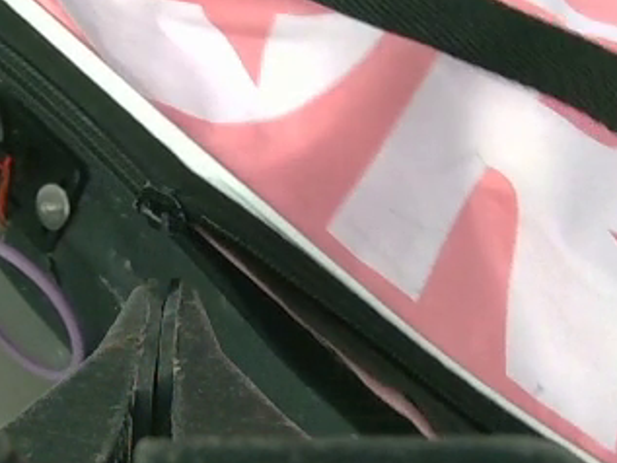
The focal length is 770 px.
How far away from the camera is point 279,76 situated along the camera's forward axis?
16.4 centimetres

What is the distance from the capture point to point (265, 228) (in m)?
0.145

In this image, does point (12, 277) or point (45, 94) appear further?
point (12, 277)

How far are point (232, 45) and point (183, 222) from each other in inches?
1.72

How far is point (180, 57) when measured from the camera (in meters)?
0.161

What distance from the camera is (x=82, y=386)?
0.092 meters

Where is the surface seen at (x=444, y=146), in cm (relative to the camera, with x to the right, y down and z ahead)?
(2.8, -1.8, 16.7)

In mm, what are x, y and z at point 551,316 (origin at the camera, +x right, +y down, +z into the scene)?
(47, 16, 157)

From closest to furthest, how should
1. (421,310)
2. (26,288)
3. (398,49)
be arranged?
(421,310), (398,49), (26,288)

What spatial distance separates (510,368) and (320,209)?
0.046 m

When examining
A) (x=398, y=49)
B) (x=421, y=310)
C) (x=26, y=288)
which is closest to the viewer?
(x=421, y=310)

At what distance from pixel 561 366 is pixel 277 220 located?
6.1 centimetres

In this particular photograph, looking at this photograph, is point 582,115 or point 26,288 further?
point 26,288

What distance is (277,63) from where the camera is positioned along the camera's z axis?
6.51 inches

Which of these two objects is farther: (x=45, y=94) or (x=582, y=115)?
(x=582, y=115)

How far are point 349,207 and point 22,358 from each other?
0.418 meters

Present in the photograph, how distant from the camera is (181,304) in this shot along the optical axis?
0.425 ft

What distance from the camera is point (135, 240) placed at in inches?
17.47

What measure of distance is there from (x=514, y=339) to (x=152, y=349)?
0.250 feet

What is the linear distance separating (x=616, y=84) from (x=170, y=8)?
10.0 cm

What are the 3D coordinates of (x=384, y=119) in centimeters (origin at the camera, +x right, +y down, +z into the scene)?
(1.6, -2.4, 16.6)

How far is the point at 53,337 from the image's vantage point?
0.490 metres

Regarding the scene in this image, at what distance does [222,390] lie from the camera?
9.3 cm
